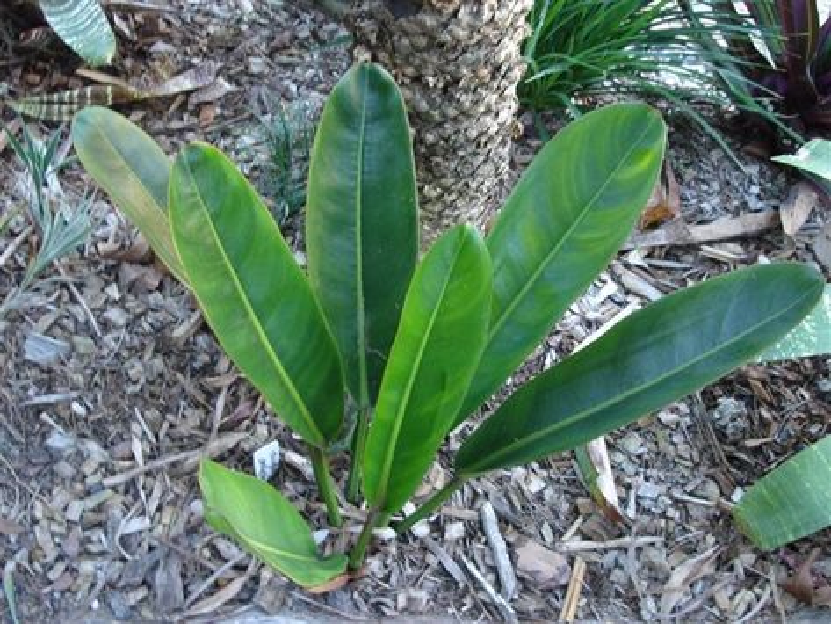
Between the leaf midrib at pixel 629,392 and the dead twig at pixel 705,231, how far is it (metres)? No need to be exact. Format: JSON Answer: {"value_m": 0.6}
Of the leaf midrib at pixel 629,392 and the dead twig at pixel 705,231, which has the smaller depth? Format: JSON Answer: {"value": "leaf midrib"}
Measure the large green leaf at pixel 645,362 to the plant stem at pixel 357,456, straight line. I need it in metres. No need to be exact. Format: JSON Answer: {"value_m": 0.3}
